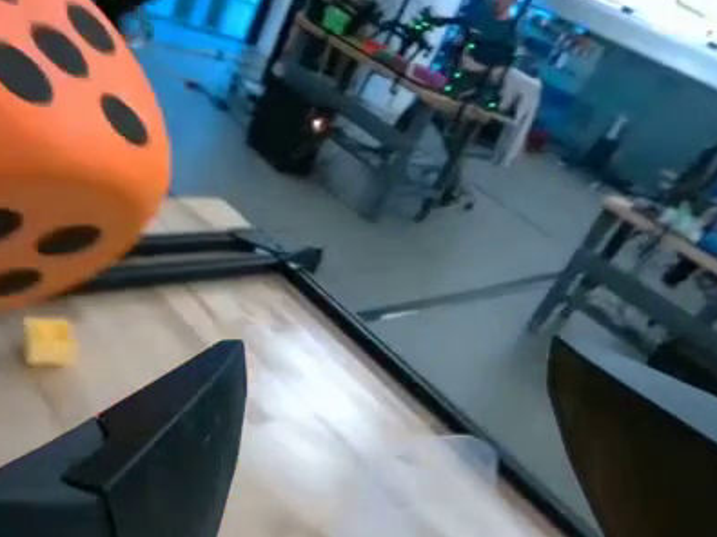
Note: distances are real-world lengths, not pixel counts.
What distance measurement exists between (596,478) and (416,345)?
2628 mm

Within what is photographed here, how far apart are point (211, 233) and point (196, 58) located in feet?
14.46

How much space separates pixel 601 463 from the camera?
9.0 centimetres

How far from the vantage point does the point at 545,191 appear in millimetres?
5047

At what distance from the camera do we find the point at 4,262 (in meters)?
0.15

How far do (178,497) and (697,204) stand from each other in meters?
3.42

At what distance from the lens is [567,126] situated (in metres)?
4.87

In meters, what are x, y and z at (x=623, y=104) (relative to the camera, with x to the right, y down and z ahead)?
(2.075, -1.288, 4.637)

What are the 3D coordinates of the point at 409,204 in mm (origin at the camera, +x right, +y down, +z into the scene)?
(348, -444, 4096)

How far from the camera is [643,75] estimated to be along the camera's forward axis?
14.924ft

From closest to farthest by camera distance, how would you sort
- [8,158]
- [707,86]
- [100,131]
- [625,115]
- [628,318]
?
[8,158]
[100,131]
[628,318]
[707,86]
[625,115]

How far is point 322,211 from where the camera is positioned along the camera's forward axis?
3592 millimetres

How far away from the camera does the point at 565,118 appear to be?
4873 millimetres

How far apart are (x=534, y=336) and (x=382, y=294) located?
0.97m

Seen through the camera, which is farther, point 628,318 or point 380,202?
point 380,202

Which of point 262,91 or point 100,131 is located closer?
point 100,131

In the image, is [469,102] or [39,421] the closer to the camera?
[39,421]

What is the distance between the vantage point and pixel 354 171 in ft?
12.83

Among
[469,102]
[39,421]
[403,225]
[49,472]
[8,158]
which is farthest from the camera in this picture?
[403,225]

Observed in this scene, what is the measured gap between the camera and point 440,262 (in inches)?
145.54

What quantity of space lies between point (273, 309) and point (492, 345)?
2482 mm

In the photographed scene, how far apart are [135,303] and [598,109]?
484.6cm

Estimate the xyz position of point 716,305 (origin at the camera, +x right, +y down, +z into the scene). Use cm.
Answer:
(192.9, 20.1, 318.7)
